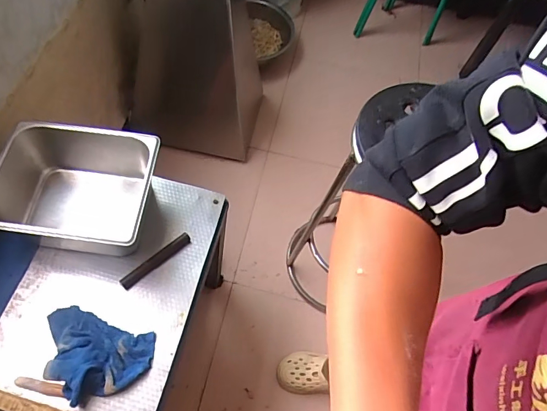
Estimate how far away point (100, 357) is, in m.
0.761
